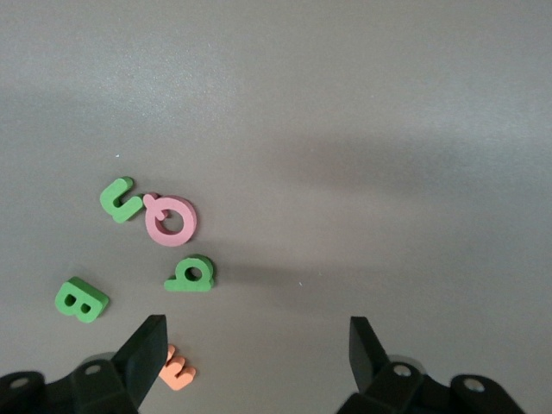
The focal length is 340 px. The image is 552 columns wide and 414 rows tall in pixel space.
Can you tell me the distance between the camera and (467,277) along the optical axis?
224 millimetres

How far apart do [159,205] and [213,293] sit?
0.072 meters

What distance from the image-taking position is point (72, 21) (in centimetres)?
19.5

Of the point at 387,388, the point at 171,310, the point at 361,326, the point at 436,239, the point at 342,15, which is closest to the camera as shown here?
the point at 387,388

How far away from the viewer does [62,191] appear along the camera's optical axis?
22.0 centimetres

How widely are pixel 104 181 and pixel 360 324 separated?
0.180 metres

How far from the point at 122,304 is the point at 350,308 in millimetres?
162

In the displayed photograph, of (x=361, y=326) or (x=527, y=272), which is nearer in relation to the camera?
(x=361, y=326)

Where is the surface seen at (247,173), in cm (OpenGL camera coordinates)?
(-2.0, 2.3, -21.3)

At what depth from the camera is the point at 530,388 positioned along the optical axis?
0.243 meters

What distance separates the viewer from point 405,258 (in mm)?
222

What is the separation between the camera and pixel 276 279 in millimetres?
229

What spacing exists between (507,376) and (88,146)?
33.2 centimetres

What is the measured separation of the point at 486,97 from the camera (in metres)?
0.196

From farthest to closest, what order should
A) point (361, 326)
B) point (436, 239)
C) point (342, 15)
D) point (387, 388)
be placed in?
point (436, 239), point (342, 15), point (361, 326), point (387, 388)

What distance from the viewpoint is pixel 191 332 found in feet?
0.795

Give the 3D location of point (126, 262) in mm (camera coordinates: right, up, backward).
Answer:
(-106, -36, -231)

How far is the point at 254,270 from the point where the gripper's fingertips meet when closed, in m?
0.068

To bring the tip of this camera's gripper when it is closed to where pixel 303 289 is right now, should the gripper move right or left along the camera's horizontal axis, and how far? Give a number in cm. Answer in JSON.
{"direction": "right", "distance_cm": 2.7}

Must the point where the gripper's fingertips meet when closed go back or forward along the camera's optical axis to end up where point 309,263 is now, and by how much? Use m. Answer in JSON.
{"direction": "forward", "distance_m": 0.061}

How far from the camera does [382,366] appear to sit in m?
0.112

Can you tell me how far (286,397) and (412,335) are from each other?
10.5 centimetres

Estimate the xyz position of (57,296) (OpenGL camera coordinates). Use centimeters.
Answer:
(-15.4, -6.0, -23.1)

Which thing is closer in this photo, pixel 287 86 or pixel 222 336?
pixel 287 86

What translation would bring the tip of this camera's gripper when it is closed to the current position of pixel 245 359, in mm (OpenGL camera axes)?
(-14, -47, -81)

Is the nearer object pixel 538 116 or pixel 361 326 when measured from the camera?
pixel 361 326
